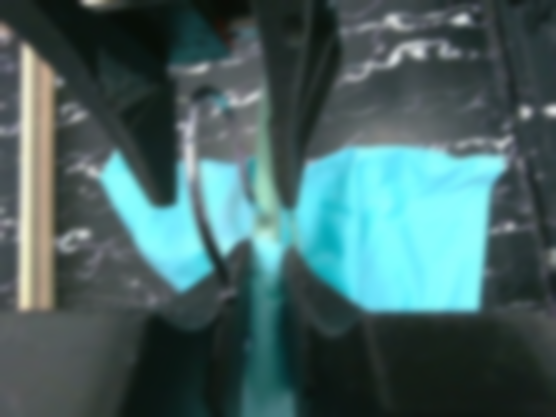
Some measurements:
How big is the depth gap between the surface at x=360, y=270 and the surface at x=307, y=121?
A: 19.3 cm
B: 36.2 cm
A
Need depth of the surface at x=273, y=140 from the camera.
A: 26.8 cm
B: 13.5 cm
B
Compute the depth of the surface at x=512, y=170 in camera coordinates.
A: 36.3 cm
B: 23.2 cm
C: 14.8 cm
A
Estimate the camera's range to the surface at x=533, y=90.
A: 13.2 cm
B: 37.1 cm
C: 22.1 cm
B
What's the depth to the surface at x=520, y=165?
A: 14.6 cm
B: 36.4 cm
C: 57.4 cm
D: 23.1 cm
B
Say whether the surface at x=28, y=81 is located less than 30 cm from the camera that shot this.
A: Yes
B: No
B
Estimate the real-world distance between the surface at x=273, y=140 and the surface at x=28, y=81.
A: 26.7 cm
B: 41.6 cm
B
